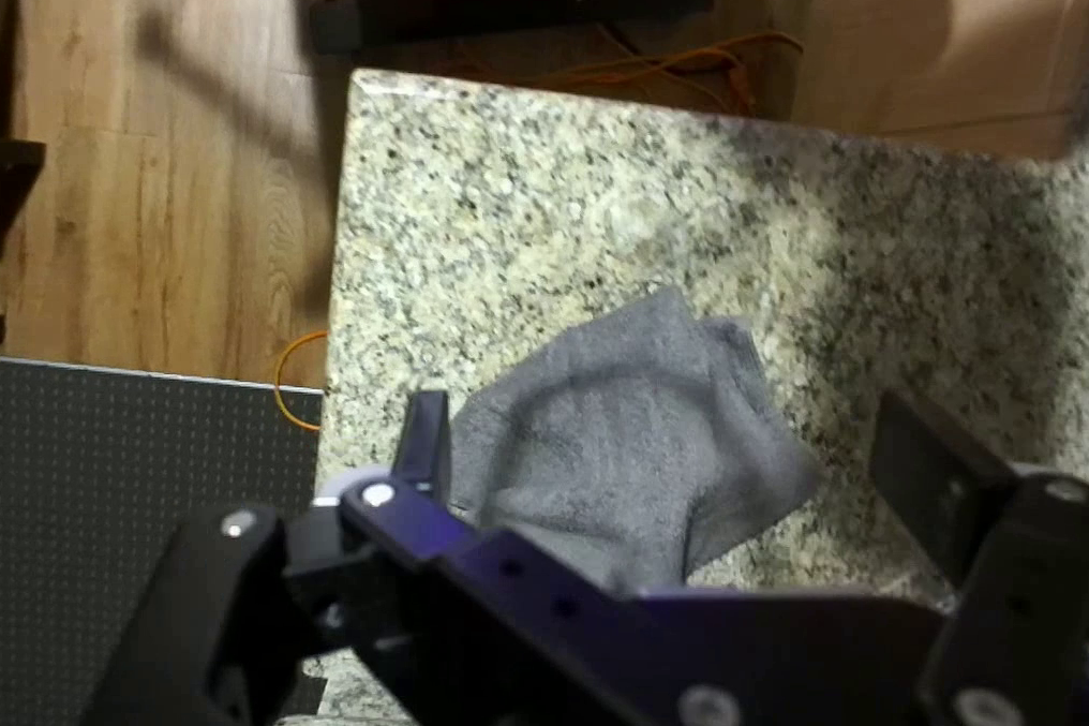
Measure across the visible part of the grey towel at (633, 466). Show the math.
Physical size ≈ 20.1 cm
Opposite edges: (549, 342), (700, 566)
Size in pixels = √((700 - 549)² + (566 - 342)²) = 270 px
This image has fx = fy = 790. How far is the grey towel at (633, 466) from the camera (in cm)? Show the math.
Distance from the camera = focal length × physical size / size in pixels = 790 × 20.1 / 270 = 58.8 cm
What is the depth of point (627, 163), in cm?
59.6
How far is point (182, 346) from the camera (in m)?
1.481
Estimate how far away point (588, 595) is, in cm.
8.7
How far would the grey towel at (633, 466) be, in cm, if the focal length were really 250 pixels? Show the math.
Distance from the camera = focal length × physical size / size in pixels = 250 × 20.1 / 270 = 18.6 cm
